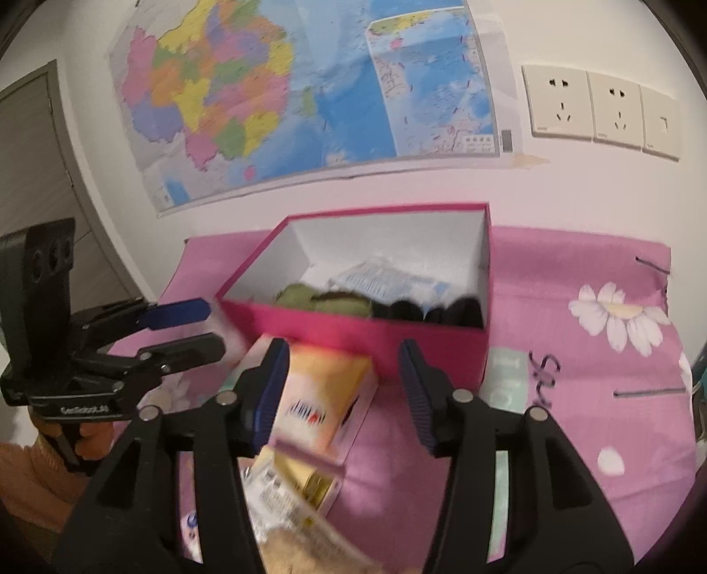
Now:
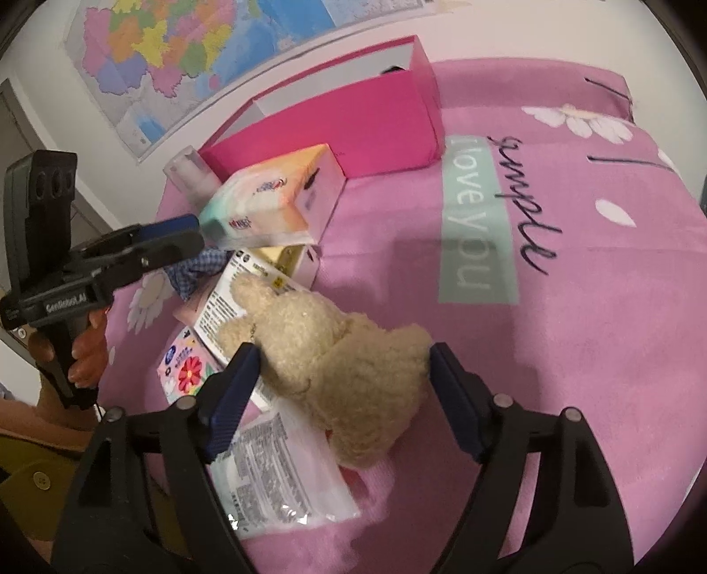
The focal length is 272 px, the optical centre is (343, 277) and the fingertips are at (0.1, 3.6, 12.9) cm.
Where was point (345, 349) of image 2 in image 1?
out of view
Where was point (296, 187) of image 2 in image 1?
[334, 428]
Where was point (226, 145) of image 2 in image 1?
[256, 310]
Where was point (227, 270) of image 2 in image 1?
[255, 484]
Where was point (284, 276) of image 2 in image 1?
[313, 513]
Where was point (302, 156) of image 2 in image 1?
[344, 380]
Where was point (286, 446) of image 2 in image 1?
out of view
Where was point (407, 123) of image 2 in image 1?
[461, 367]
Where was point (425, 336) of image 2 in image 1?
out of view
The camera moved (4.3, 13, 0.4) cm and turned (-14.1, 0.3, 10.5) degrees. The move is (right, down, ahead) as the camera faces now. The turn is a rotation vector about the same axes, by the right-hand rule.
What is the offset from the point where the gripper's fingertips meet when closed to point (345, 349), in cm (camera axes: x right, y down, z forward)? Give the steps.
Same point in image 1: out of view, so can't triangulate
Depth ≈ 10.2 cm
Right of the camera = (x - centre x) · depth / focal length = (345 - 343) · 10.2 / 272 = 0.1 cm
Down from the camera = (y - centre y) · depth / focal length = (349 - 277) · 10.2 / 272 = 2.7 cm
Offset = (right, down, depth) - fingertips = (0.1, 2.7, 10.2) - (0.1, 3.6, 12.9) = (0.0, -0.9, -2.7) cm
Would closing now pinch that exact spot? maybe
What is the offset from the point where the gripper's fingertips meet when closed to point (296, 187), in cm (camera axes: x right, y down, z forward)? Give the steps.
Same point in image 1: (334, 428)
Lens distortion: too large to triangulate
Depth ≈ 19.3 cm
Right of the camera ≈ -3.5 cm
Down from the camera ≈ -6.7 cm
Offset = (right, down, depth) - fingertips = (-3.5, -6.7, 19.3) - (0.1, 3.6, 12.9) = (-3.6, -10.3, 6.4) cm
Would closing now pinch that exact spot? no
